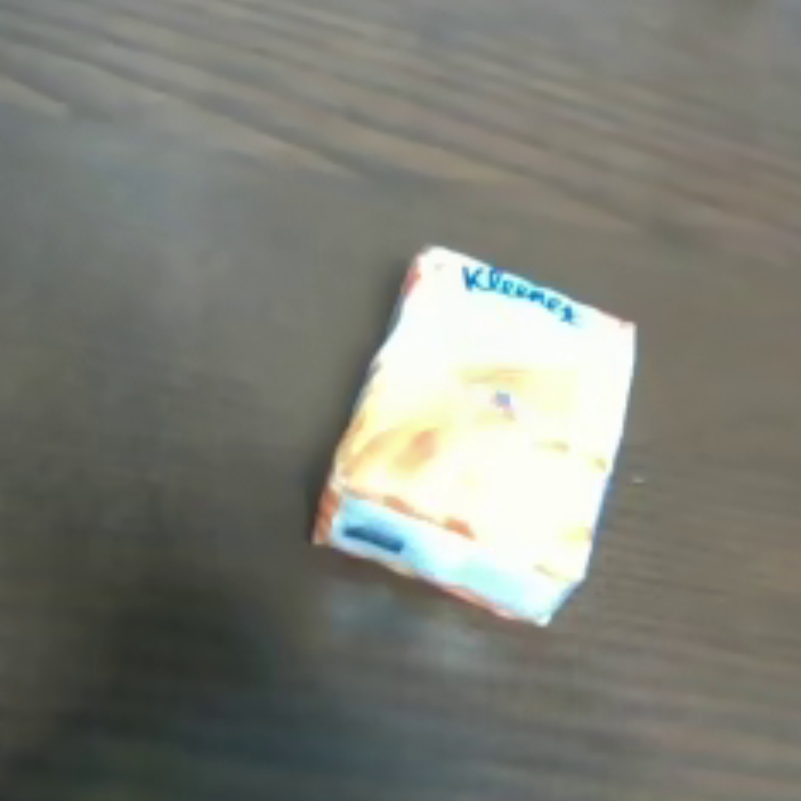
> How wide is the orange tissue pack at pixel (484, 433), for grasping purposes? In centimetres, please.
about 5.2cm
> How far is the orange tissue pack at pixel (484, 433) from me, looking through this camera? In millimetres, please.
about 219mm
